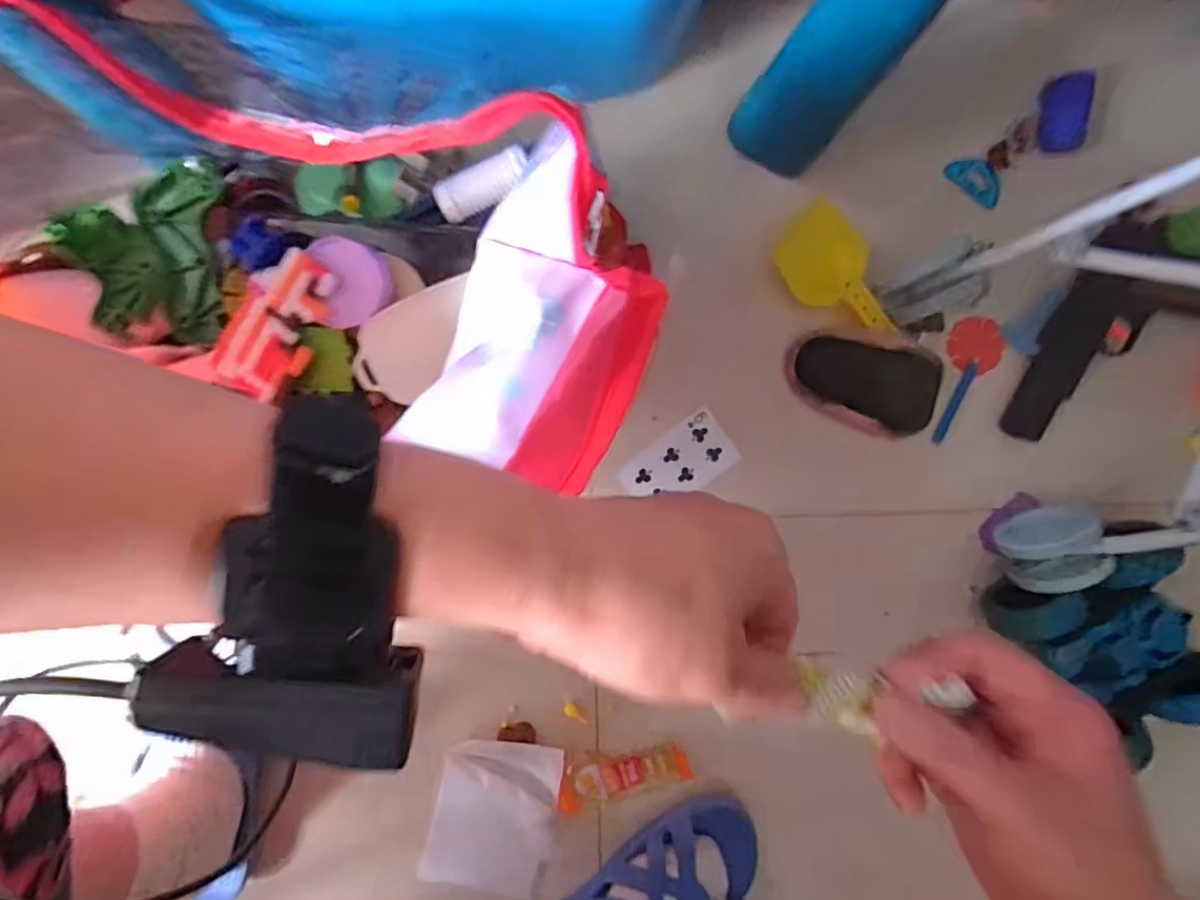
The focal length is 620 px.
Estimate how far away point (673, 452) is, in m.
0.511
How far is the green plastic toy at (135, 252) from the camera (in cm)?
39.8
